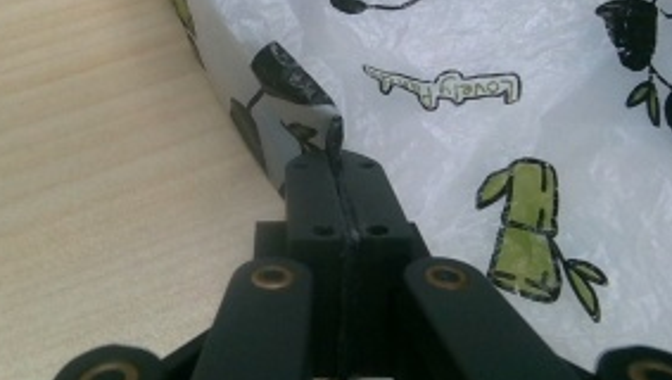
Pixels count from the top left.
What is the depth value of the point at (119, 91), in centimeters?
~12.0 cm
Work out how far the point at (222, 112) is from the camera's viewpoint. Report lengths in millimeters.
~108 mm
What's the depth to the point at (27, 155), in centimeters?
~10.9 cm
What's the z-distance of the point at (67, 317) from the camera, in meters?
~0.098 m
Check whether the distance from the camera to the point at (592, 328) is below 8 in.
yes
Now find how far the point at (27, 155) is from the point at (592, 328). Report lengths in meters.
~0.123 m
